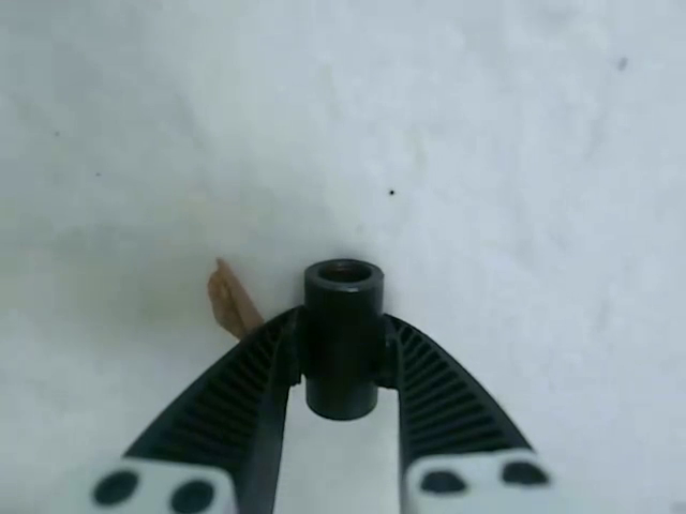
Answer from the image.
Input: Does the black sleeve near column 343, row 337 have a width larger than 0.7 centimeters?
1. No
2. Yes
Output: 2.
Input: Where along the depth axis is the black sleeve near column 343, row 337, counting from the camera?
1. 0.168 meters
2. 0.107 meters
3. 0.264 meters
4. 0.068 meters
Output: 2.
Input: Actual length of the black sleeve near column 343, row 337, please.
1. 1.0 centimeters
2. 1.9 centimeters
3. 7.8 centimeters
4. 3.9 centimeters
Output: 4.
